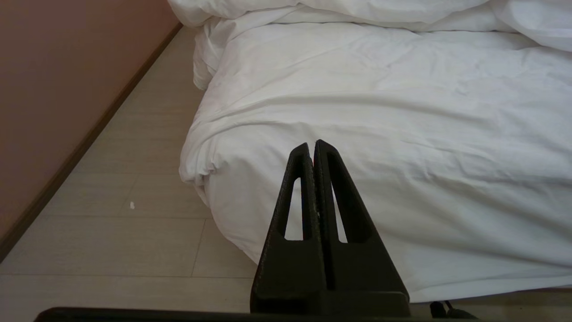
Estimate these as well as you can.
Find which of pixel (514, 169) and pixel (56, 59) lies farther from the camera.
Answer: Pixel (56, 59).
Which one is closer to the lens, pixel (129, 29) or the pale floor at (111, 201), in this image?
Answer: The pale floor at (111, 201).
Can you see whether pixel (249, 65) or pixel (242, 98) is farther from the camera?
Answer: Pixel (249, 65).
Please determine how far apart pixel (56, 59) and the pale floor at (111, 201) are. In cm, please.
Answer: ~54.8 centimetres.
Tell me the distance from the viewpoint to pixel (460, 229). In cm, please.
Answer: ~40.6 centimetres.
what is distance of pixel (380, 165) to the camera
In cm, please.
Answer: ~36.3 centimetres.
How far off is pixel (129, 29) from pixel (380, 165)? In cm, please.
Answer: ~158.8 centimetres.
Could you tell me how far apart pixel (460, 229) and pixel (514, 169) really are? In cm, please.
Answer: ~10.6 centimetres.
